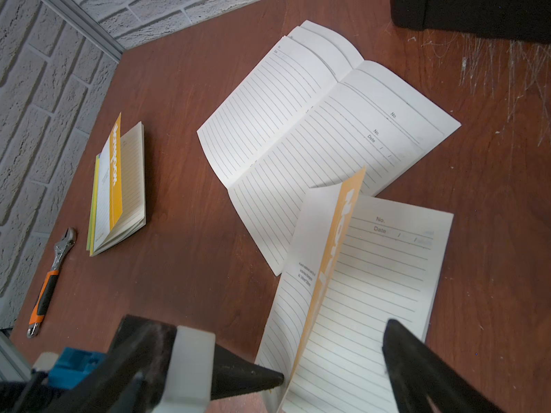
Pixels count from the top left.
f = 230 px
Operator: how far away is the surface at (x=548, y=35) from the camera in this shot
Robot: 20.6 centimeters.
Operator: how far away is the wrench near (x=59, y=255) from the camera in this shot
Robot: 46.7 centimeters.
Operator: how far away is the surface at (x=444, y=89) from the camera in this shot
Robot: 24.2 centimeters.
